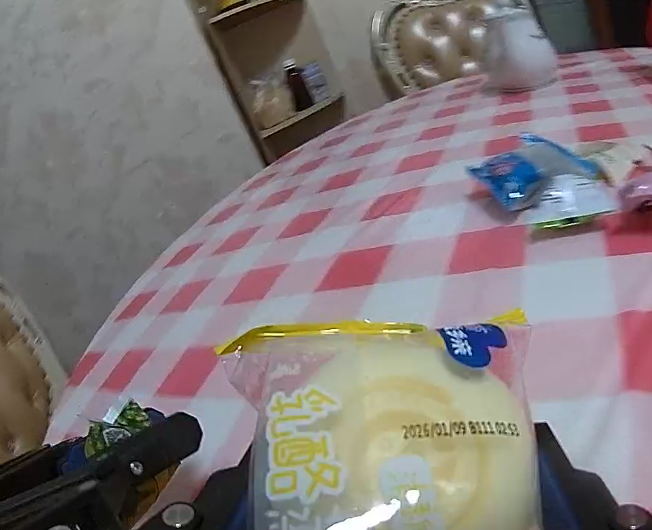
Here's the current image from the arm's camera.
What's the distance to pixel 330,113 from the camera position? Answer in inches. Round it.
Roughly 54 inches.
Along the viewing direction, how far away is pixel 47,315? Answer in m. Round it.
Somewhere near 1.21 meters.
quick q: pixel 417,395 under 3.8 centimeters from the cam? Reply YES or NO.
NO
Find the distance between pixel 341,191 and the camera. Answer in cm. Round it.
Maybe 54 centimeters.
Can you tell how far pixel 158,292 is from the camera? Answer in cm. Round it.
I'd say 53 centimeters.
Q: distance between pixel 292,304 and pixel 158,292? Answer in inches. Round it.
10 inches or so.
